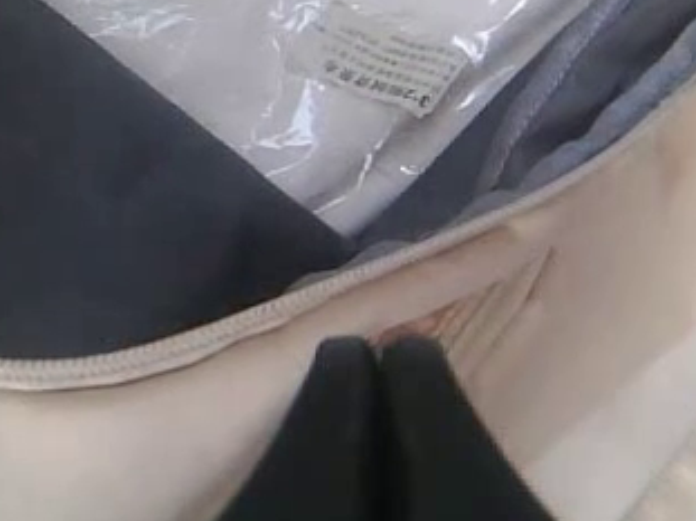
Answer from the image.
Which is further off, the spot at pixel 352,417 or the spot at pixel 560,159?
the spot at pixel 560,159
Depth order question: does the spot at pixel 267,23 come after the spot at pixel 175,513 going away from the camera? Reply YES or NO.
YES
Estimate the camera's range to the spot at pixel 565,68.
about 302 mm
